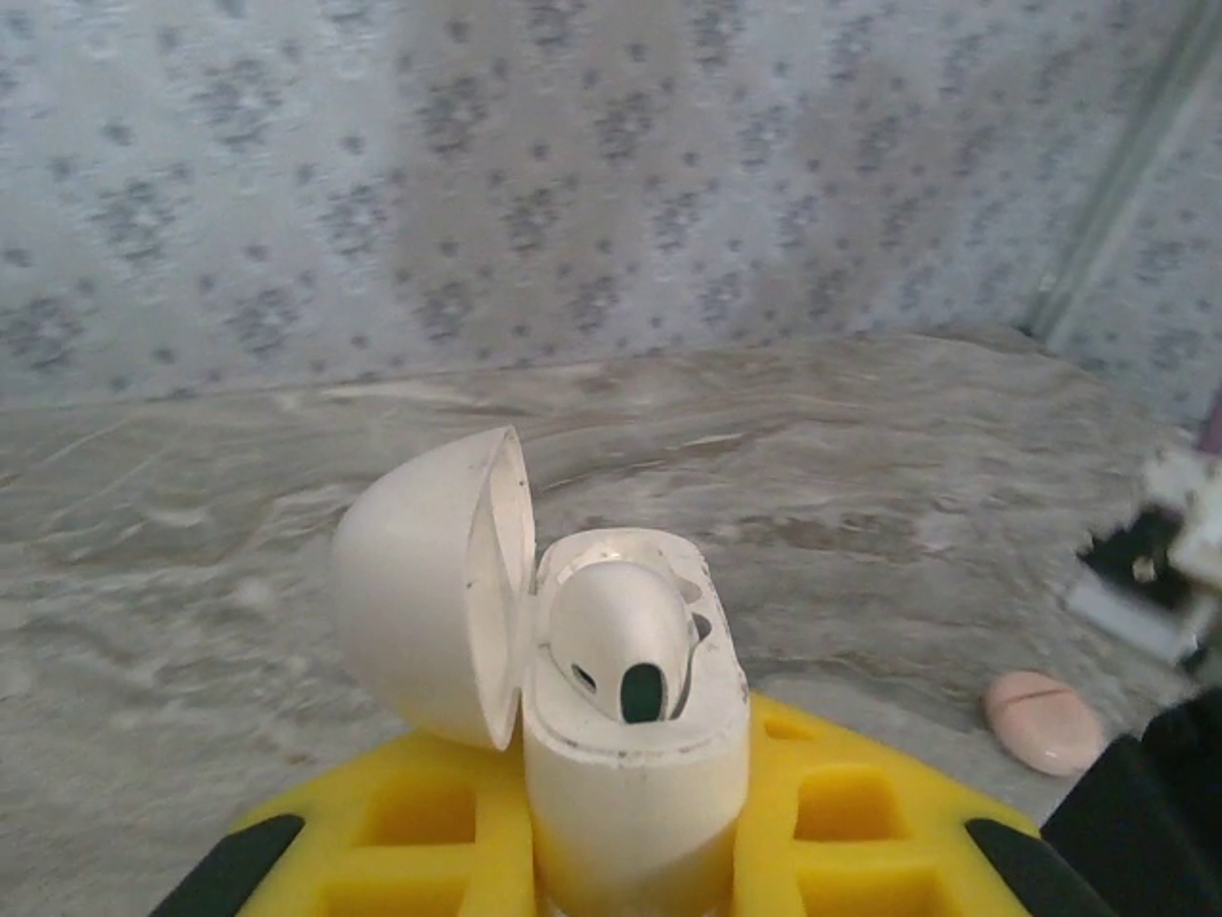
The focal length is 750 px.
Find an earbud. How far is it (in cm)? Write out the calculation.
Location: (621, 629)
Opposite edges: (604, 713), (638, 564)
Span in pixels = sqrt((638 - 604)^2 + (713 - 564)^2) = 153 px
Actual span: about 1.3 cm
Depth = focal length * actual span / span in pixels = 750 * 1.3 / 153 = 6.4 cm
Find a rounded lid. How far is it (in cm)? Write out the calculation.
Location: (434, 545)
Opposite edges: (433, 451), (433, 732)
Span in pixels = 732 - 451 = 281 px
Actual span: about 2.4 cm
Depth = focal length * actual span / span in pixels = 750 * 2.4 / 281 = 6.4 cm
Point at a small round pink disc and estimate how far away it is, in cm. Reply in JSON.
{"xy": [1041, 721], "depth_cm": 33.7}
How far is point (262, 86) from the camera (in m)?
0.393
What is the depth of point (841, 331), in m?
0.687
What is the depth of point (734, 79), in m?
0.503
